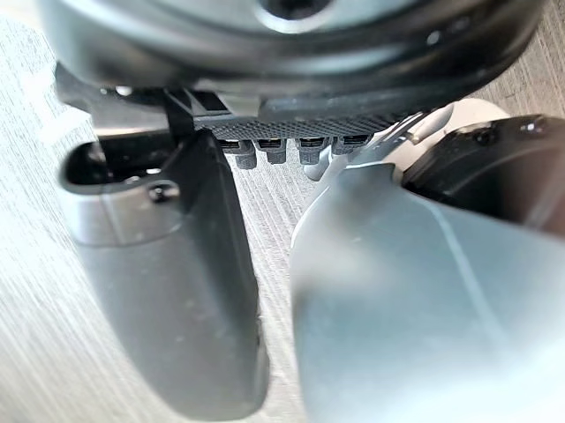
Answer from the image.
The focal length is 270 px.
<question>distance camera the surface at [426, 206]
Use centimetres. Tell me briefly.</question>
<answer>Close to 6.5 centimetres.</answer>
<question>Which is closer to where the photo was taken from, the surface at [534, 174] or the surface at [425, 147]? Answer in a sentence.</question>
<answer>That's the surface at [534, 174].</answer>
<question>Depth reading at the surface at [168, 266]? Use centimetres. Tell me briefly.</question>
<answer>About 4.7 centimetres.</answer>
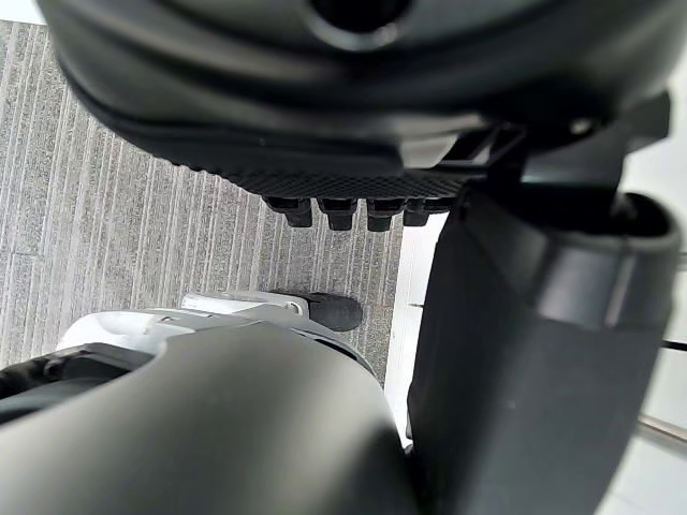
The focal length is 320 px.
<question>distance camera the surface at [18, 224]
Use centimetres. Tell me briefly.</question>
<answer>Close to 53.1 centimetres.</answer>
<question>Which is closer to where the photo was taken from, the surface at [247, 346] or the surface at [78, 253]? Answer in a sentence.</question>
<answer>That's the surface at [247, 346].</answer>
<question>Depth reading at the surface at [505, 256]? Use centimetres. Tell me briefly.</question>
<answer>About 4.5 centimetres.</answer>
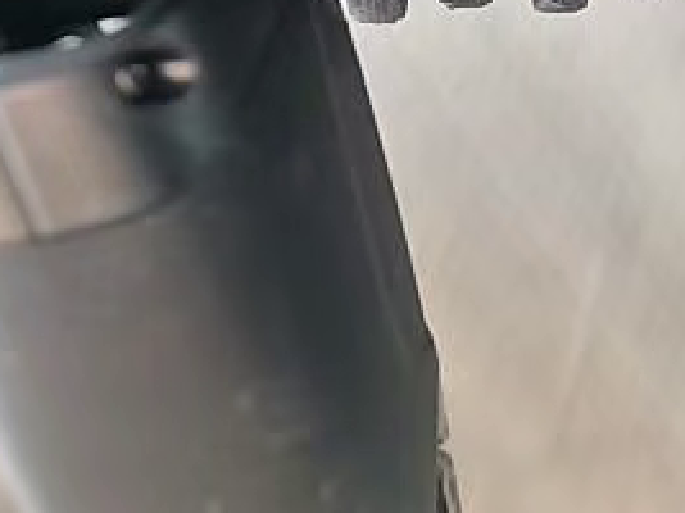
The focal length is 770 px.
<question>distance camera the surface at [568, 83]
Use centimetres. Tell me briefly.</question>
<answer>Close to 70.3 centimetres.</answer>
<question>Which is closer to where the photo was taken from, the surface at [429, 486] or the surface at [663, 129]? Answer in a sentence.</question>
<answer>That's the surface at [429, 486].</answer>
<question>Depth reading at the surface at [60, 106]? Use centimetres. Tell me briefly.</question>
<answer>About 4.6 centimetres.</answer>
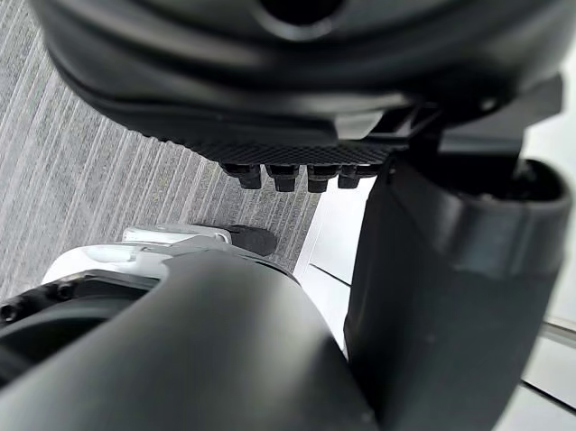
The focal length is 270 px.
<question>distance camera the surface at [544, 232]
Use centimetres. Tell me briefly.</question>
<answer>Close to 3.6 centimetres.</answer>
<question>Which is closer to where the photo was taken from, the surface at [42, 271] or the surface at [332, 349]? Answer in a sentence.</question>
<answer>That's the surface at [332, 349].</answer>
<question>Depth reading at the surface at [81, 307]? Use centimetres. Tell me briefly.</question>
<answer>About 9.4 centimetres.</answer>
